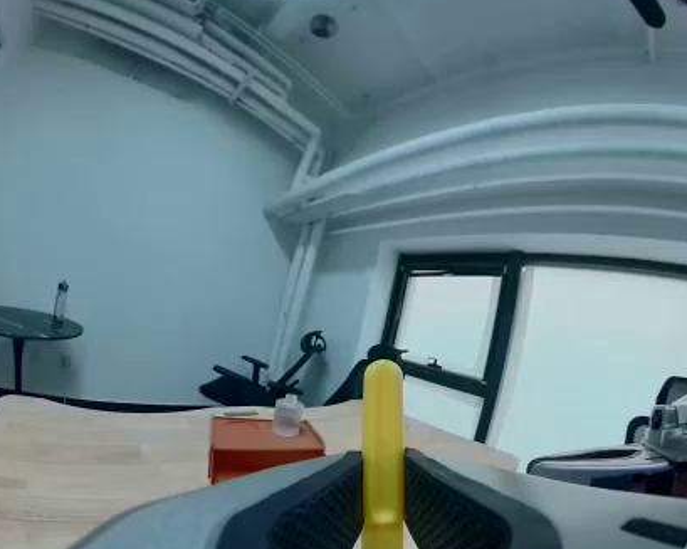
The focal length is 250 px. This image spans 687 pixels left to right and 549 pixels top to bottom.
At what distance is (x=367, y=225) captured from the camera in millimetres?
2122

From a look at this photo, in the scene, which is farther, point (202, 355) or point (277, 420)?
point (202, 355)

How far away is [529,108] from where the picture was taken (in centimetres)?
125.2

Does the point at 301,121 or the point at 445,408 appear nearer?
the point at 445,408

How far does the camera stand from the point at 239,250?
7.416 ft

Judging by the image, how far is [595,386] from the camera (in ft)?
2.827

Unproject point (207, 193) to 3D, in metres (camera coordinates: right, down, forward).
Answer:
(-1.145, -0.706, 2.073)

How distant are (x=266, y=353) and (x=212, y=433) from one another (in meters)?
2.059

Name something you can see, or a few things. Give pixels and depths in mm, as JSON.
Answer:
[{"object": "yellow screwdriver", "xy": [382, 469], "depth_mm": 81}]

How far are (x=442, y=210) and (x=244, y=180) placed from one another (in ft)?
5.733

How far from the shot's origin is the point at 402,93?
6.925 feet

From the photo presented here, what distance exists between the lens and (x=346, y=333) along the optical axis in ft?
6.127

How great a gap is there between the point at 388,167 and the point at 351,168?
260mm

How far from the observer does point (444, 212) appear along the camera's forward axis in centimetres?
159.5

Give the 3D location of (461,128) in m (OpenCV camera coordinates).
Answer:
(0.507, -0.684, 1.040)

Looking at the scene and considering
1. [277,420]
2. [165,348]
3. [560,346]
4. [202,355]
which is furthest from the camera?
[202,355]

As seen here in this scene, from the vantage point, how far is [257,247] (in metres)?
2.377

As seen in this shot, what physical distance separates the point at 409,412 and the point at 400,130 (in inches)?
89.18
